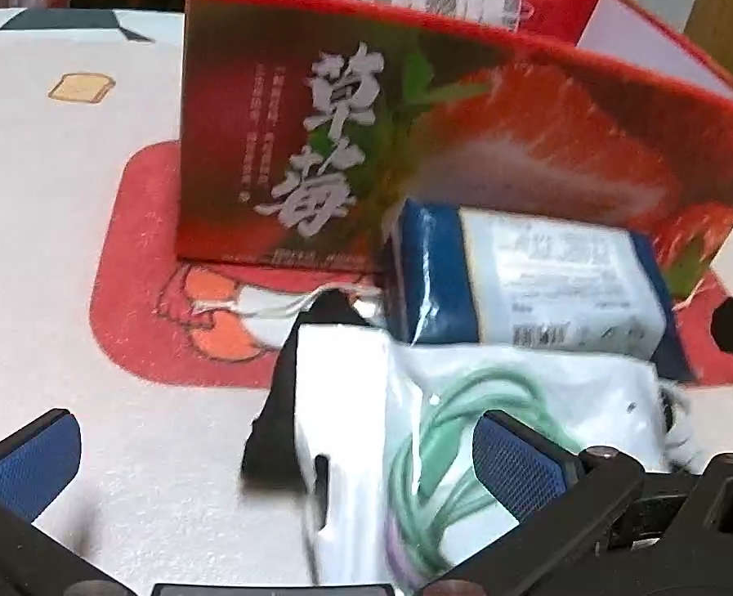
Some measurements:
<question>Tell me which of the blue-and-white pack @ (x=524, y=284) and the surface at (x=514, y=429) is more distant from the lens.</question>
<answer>The blue-and-white pack @ (x=524, y=284) sits farther back.</answer>
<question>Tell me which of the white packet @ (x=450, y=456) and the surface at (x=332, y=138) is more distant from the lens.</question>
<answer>The surface at (x=332, y=138) sits farther back.</answer>
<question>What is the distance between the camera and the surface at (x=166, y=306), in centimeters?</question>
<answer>Maybe 24.7 cm.</answer>
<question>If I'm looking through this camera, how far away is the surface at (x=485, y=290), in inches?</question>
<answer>Approximately 9.1 in.</answer>
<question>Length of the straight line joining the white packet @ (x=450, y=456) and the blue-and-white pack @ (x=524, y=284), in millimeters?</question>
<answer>Estimated: 77 mm.</answer>
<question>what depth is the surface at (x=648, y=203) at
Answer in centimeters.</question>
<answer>28.1 cm.</answer>
